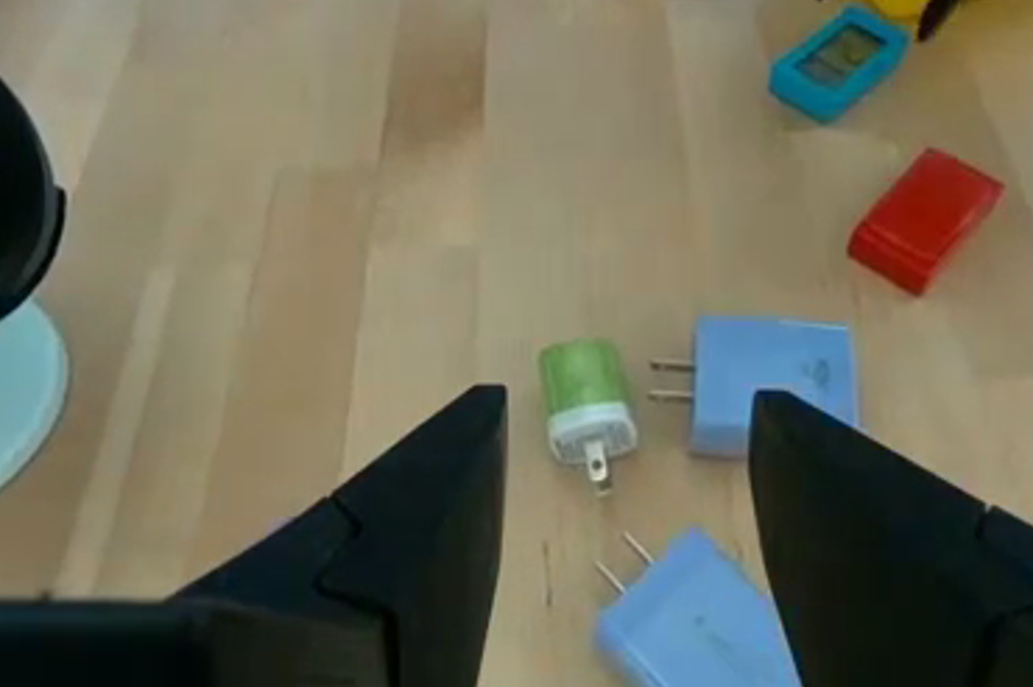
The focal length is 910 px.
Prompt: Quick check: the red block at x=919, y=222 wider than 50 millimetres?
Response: No

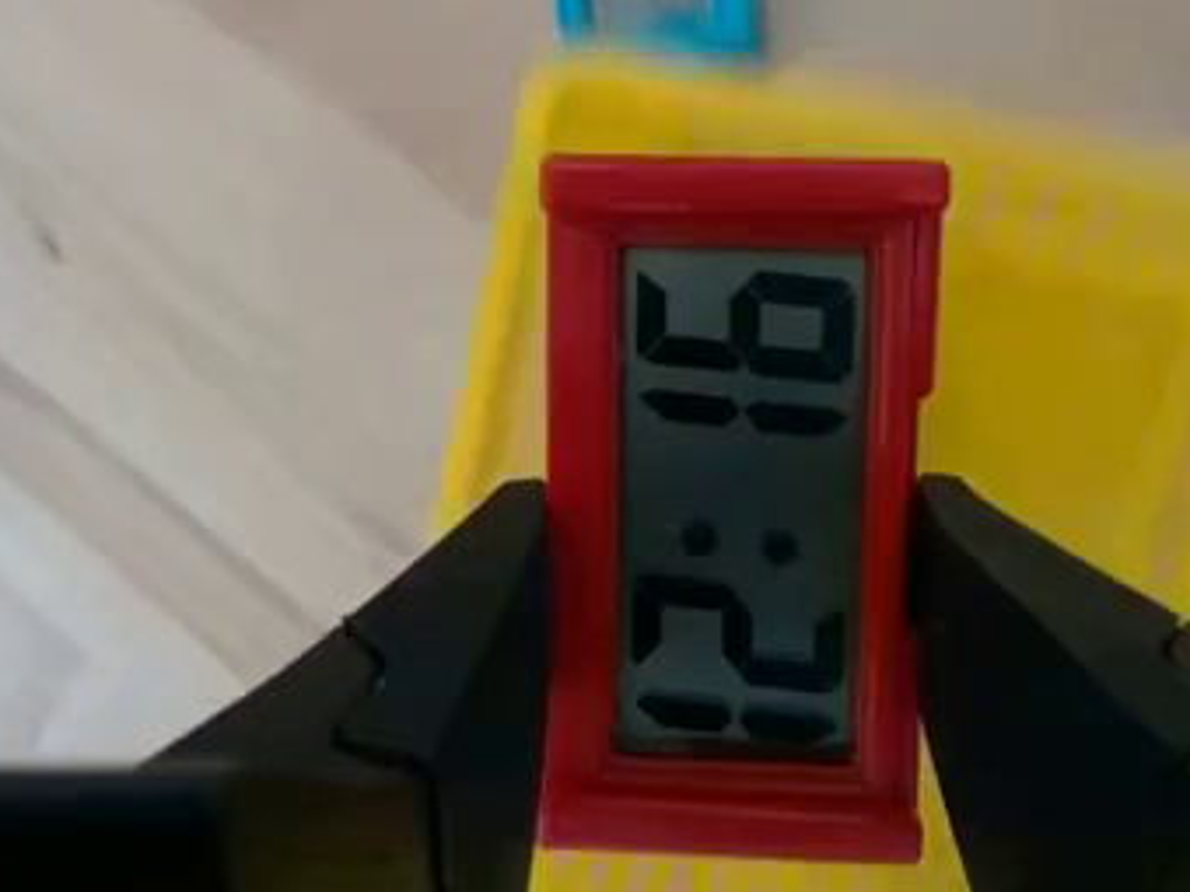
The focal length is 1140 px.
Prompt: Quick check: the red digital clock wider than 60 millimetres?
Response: No

